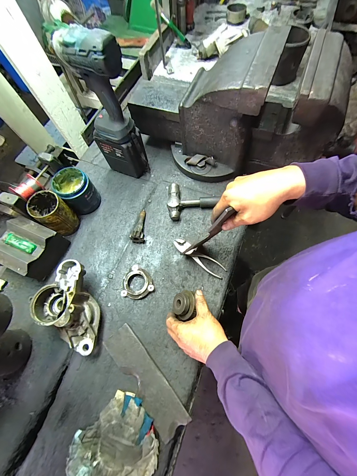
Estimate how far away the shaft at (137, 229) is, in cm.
55.5
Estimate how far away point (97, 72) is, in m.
0.461
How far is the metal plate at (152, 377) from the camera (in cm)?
43.4
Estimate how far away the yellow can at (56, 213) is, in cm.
53.2
